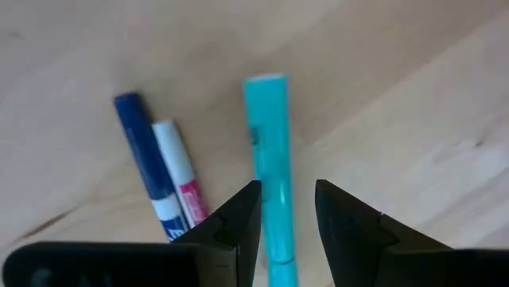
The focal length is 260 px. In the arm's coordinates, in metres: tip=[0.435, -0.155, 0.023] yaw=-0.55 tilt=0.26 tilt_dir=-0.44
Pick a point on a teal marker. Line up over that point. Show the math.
Teal marker: at (269, 172)
Where the gripper would land: (272, 179)
Error right in the picture ≈ -0.001 m
Error up in the picture ≈ 0.004 m
Picture right, in the arm's axes = (cos(yaw), sin(yaw)) = (cos(-0.55), sin(-0.55)) = (0.853, -0.523)
Picture up, in the arm's axes = (-sin(yaw), cos(yaw)) = (0.523, 0.853)
Move = error right · picture right + error up · picture up = -0.001 · (0.853, -0.523) + 0.004 · (0.523, 0.853) = (0.001, 0.004) m
Goal = tip + move = (0.435, -0.155) + (0.001, 0.004) = (0.436, -0.151) m
Distance to move = √(0.001² + 0.004²) = 0.004 m
Lined up before moving (within 0.02 m)? 0.004 < 0.02, so yes
